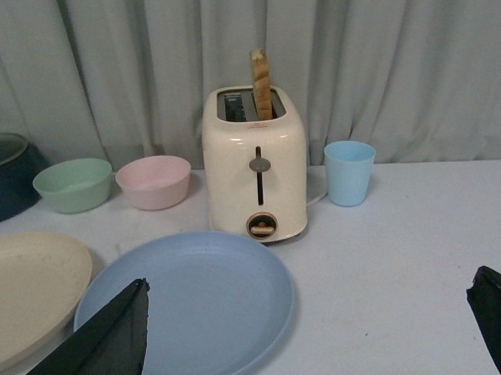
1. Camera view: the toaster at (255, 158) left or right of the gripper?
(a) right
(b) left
(b)
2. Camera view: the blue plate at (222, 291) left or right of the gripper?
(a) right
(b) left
(b)
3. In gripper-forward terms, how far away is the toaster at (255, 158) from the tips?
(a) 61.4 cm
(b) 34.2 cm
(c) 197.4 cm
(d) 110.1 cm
(b)
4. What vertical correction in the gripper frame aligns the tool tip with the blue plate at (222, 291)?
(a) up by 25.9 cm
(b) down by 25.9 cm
(b)
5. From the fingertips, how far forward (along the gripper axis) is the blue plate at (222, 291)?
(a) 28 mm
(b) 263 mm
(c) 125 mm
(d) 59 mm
(b)
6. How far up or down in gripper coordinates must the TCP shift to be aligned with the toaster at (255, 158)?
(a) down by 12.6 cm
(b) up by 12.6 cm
(a)
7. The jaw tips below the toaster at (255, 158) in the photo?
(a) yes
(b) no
(a)
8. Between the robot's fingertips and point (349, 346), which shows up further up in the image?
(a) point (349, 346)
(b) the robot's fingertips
(b)
